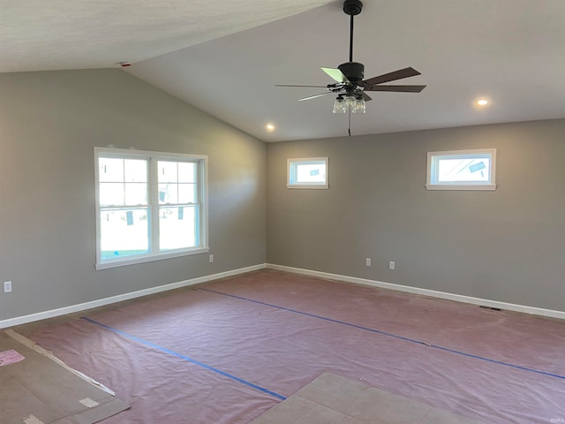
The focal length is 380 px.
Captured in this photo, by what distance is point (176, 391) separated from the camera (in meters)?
2.95

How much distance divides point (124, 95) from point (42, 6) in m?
3.26

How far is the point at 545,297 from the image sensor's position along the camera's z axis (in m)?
4.76

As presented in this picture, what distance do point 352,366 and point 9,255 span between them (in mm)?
3831

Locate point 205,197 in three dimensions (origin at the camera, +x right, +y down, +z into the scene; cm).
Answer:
(-128, -24, 632)

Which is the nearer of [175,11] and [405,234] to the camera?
[175,11]

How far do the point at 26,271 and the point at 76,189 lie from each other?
1.09 meters

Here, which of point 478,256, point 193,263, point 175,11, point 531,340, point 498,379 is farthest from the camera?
point 193,263

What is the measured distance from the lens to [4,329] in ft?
13.4

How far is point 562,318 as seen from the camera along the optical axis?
464 cm

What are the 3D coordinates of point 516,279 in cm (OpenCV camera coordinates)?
(304, 88, 494)

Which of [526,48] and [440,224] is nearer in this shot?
[526,48]

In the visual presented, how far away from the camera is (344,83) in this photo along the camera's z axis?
104 inches

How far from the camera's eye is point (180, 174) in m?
6.09

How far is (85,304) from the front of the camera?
4.84 metres

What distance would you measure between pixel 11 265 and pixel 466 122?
229 inches

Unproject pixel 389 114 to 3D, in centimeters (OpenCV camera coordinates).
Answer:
(146, -133, 519)

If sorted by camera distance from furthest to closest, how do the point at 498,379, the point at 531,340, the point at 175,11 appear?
1. the point at 531,340
2. the point at 498,379
3. the point at 175,11

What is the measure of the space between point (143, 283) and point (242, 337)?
2200 millimetres

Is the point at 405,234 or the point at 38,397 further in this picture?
the point at 405,234

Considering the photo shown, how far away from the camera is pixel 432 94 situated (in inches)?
175

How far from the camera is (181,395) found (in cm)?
290

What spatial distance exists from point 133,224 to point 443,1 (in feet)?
15.1
